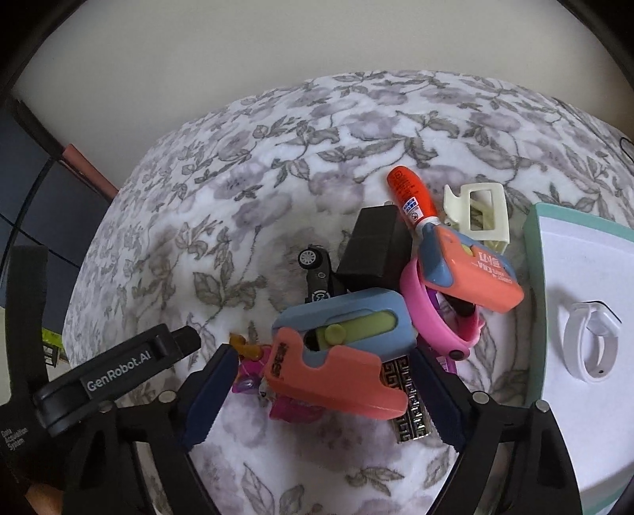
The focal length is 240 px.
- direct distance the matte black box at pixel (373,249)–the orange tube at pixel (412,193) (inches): 2.5
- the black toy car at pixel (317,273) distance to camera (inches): 5.8
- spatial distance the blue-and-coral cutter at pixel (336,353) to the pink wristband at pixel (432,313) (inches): 2.0
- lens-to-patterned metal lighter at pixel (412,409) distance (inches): 4.4
